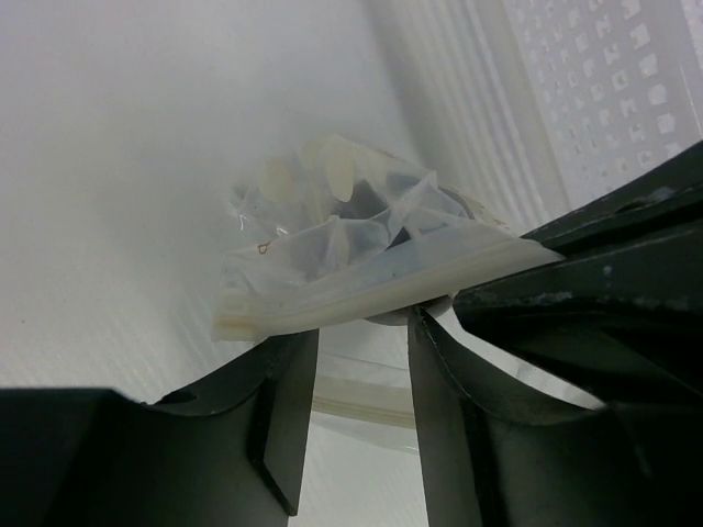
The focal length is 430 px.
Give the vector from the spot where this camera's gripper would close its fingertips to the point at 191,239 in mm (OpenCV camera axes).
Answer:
(-73, -30, 37)

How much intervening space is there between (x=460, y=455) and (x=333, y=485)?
6.21 inches

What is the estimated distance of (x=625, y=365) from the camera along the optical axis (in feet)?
0.209

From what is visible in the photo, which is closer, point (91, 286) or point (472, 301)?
point (472, 301)

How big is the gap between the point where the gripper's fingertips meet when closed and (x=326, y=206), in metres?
0.070

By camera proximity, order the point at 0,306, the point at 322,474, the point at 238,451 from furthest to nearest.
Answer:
the point at 322,474, the point at 0,306, the point at 238,451

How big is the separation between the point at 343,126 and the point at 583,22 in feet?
0.356

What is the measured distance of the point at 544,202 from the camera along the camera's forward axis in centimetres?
23.9

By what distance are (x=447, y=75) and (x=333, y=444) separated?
194 millimetres

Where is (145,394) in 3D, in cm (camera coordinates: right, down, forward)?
(-9.0, 5.5, 18.0)

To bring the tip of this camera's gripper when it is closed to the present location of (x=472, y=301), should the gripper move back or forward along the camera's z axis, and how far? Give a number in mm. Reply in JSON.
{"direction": "back", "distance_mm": 69}

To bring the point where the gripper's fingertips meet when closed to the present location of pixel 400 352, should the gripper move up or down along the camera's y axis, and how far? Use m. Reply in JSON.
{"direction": "down", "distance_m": 0.025}

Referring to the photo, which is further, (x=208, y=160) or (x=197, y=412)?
(x=208, y=160)

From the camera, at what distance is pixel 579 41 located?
175 millimetres

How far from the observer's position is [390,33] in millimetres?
214

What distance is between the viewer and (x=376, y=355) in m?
0.212

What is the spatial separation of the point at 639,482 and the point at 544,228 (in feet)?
0.161

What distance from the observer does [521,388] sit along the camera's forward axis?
0.263 feet

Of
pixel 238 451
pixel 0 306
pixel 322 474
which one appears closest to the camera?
pixel 238 451

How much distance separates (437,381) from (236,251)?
12.7cm

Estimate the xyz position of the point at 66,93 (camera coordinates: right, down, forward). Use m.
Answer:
(-0.119, -0.070, 0.173)

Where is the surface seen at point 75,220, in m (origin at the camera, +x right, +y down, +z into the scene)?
(-0.115, -0.018, 0.174)

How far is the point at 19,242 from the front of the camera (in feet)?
0.551

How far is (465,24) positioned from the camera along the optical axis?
22.6 centimetres

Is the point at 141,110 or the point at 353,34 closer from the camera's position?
the point at 141,110

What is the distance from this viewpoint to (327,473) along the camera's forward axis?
0.664 ft

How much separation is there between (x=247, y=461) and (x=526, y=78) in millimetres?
240
